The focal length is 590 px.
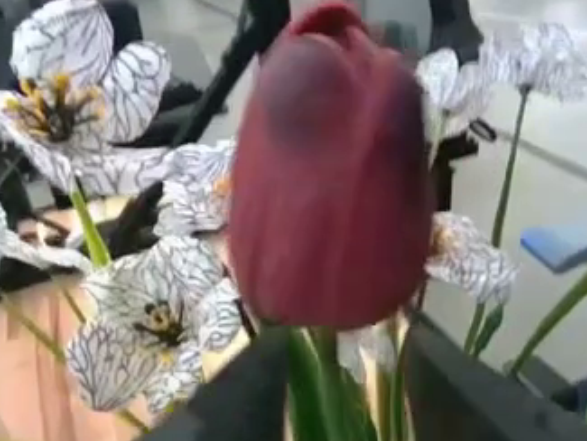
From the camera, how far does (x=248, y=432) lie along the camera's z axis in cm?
6.6

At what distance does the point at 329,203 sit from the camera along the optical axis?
0.095m

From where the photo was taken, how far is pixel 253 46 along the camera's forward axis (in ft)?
2.031

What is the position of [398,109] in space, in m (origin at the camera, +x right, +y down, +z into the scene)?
(0.017, -0.017, 0.093)

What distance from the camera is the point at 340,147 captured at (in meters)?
0.094

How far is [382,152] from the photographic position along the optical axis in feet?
0.307

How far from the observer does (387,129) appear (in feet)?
0.306

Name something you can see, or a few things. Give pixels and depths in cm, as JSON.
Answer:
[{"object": "maroon tulip", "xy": [329, 174], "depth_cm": 9.4}]

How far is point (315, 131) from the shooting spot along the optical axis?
9.5cm

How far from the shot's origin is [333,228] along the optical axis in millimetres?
95
